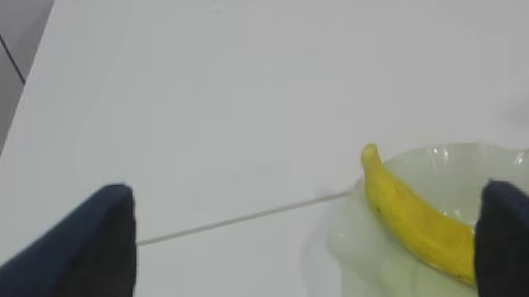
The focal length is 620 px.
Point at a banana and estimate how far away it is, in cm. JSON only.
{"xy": [440, 241], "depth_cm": 51.5}
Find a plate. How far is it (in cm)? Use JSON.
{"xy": [395, 293], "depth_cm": 51.3}
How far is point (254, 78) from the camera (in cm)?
80.6
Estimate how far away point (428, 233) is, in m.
0.521
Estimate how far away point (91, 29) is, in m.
0.990
